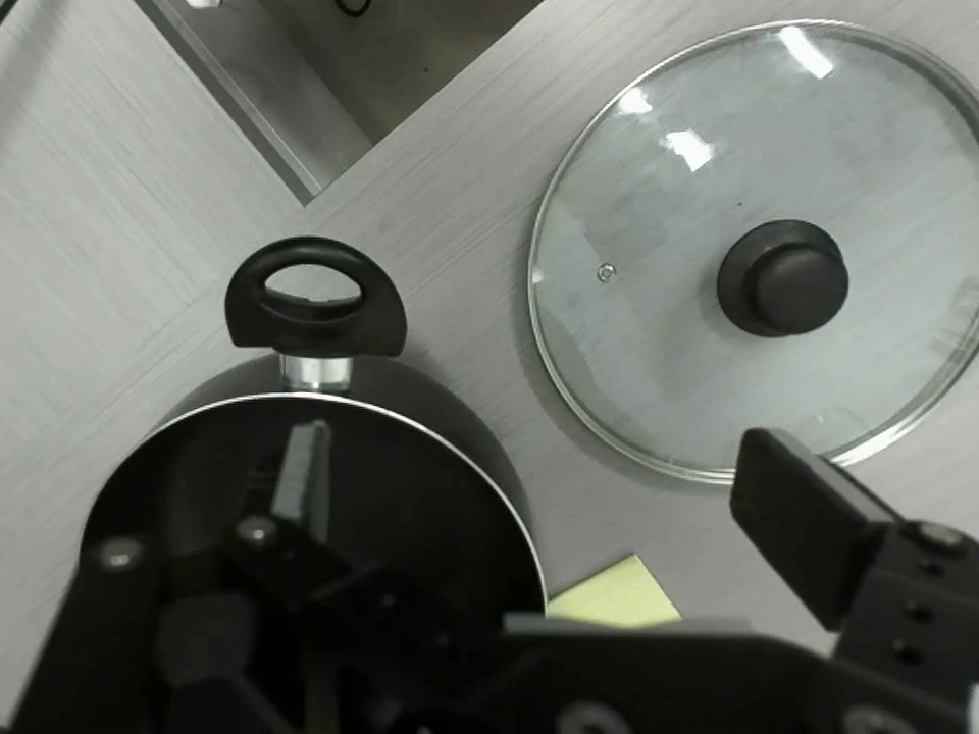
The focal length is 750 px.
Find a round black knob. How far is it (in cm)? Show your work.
Position in the image: (782, 276)
Opposite edges: (783, 220), (783, 335)
Size in the image = 335 − 220 = 115 px
Real size ≈ 5.7 cm
Distance from the camera = focal length × real size / size in the image = 750 × 5.7 / 115 = 37.2 cm
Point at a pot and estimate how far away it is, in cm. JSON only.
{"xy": [424, 495], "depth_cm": 46.1}
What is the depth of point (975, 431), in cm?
43.5
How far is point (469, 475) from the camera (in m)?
0.441
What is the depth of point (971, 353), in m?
0.420
